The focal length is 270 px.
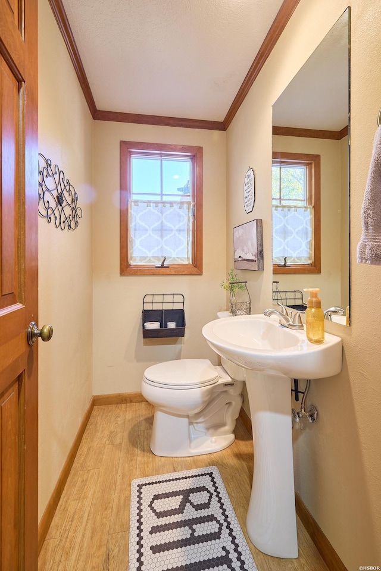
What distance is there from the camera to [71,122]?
1605 mm

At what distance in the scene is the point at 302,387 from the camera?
128 centimetres

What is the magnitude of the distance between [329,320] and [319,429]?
0.48 metres

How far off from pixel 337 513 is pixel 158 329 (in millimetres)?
1554

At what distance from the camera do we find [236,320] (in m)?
1.45

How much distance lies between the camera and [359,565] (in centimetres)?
92

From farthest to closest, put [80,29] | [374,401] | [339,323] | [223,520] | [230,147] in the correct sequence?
[230,147] → [80,29] → [223,520] → [339,323] → [374,401]

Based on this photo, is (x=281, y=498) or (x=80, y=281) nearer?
(x=281, y=498)

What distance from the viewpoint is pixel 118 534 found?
3.93ft

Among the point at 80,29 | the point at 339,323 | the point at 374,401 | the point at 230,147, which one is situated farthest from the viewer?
the point at 230,147

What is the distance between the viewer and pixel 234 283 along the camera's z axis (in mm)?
2102

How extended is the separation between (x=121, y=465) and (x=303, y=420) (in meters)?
1.13

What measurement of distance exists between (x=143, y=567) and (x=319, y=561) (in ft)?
2.36

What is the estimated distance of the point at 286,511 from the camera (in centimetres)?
110

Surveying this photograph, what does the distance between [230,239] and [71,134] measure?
4.62ft

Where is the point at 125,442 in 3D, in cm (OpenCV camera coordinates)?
(-45, 109, 186)

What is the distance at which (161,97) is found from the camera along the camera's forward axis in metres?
2.06

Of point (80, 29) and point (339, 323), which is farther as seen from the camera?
point (80, 29)

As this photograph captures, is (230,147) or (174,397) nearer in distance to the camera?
(174,397)

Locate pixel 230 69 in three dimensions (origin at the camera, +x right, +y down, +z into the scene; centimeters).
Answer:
(26, -144, 177)

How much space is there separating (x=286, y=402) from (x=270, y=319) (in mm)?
431

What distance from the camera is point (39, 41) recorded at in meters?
1.13

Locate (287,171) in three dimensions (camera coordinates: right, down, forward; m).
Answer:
(0.51, -0.60, 1.40)
